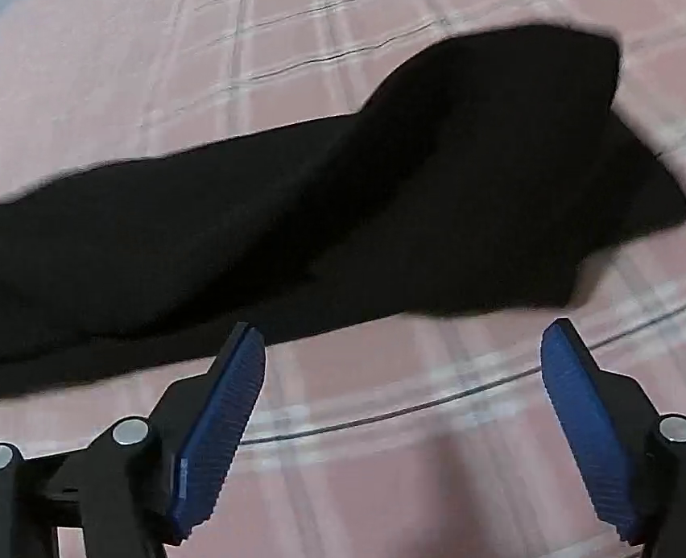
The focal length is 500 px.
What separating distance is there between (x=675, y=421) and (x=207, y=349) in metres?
0.195

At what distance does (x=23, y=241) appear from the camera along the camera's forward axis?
0.328 metres

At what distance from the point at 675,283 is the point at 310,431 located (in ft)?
0.505

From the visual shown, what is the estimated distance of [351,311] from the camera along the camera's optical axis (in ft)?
0.687

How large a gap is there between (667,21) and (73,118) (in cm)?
49.3

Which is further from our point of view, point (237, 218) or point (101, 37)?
point (101, 37)

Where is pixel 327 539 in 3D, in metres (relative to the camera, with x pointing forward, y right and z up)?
(0.166, -0.008, -0.097)

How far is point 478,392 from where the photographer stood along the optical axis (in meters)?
0.174

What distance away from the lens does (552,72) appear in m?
0.229

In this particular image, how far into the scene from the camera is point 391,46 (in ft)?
0.949

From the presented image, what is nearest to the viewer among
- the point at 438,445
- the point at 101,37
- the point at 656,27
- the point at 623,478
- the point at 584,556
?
the point at 623,478

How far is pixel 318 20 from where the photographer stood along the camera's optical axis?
336 mm

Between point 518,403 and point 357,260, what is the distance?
94 mm

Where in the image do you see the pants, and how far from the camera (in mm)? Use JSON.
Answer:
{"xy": [320, 196], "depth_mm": 229}

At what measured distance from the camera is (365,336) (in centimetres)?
20.1

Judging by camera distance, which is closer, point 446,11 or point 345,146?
point 345,146

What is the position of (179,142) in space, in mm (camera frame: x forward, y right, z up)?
(315, -112, 88)

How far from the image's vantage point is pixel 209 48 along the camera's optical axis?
37.1 centimetres
